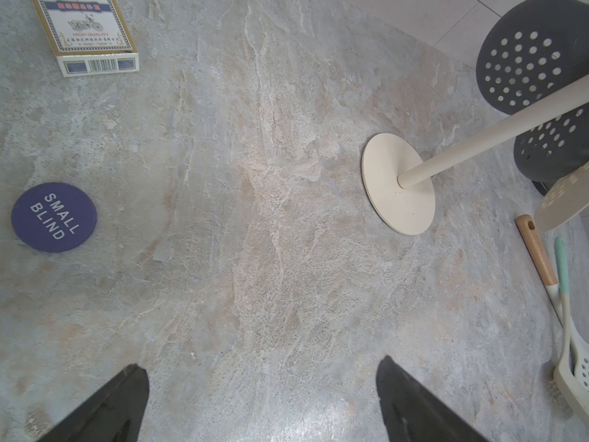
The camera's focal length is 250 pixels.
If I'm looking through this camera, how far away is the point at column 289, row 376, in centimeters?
Around 21.2 cm.
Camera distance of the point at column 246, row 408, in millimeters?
Around 187 mm.
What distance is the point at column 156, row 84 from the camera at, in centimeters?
Around 21.9 cm.
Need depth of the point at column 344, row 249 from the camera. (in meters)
Around 0.282 m.
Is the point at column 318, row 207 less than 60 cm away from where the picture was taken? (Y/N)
Y.
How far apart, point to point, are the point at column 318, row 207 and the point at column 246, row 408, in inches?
Around 7.4 in.
